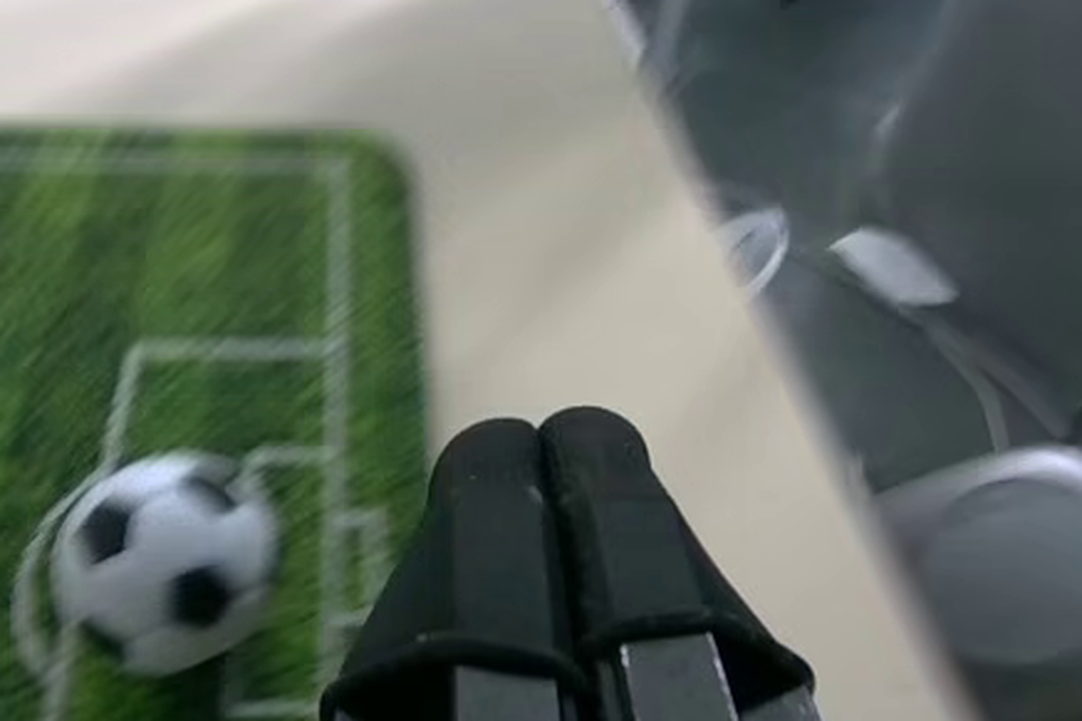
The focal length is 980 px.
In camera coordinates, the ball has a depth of 102 mm.
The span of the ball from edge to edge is 24 mm.
